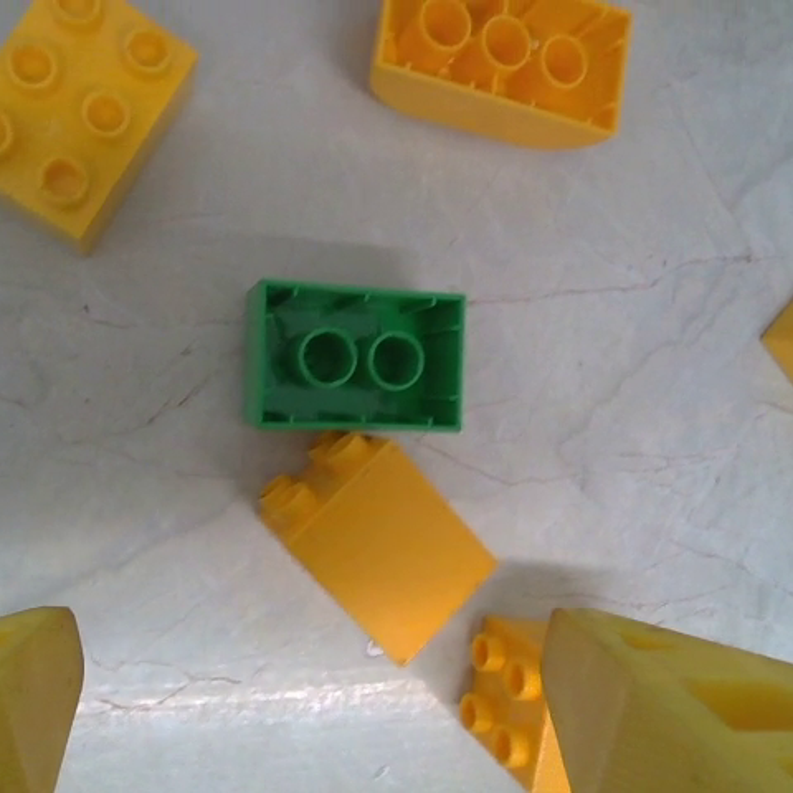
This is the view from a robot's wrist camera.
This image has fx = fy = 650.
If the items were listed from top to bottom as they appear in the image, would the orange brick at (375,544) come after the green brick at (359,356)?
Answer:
yes
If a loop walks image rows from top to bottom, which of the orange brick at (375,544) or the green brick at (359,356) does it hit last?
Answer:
the orange brick
